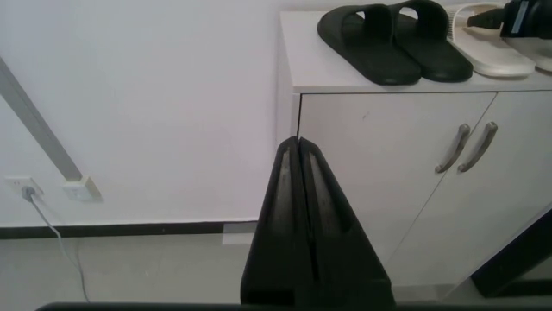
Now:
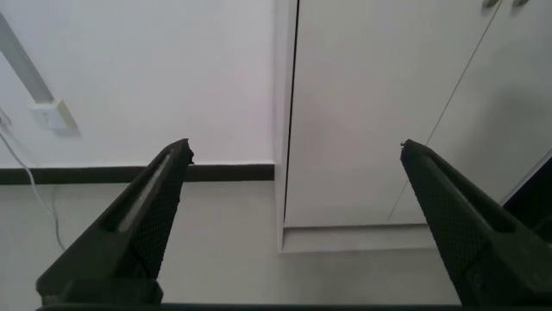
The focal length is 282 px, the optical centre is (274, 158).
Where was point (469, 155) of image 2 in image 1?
[433, 246]
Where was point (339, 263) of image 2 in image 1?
out of view
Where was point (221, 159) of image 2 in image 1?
[226, 216]
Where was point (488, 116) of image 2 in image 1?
[446, 226]
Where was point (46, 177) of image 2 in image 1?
[67, 232]
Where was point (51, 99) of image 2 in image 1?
[80, 177]
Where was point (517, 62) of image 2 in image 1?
[465, 198]
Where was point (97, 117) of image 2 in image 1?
[119, 189]
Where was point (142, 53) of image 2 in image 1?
[161, 145]
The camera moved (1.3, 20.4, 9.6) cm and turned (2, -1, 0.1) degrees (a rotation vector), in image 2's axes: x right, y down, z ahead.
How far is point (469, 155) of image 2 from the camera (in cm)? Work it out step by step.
Match in image 1: (433, 246)
Lens distortion: small
Without the rotation = (433, 246) rotated by (-2, 1, -0.1) degrees = (442, 258)
Shift in y = 258 - 155 = 103 px
Pixels from centre = 258 - 158 = 100 px
Depth = (focal length × move down - pixels from centre × move ahead) / shift = (282 × 20.4 - 100 × 9.6) / 103 = (5752.8 - 960) / 103 = 4792.8 / 103 = 46.5 cm
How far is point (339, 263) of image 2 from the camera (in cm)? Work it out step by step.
Match in image 1: out of view, so can't triangulate
Depth by eye ≈ 66.0 cm
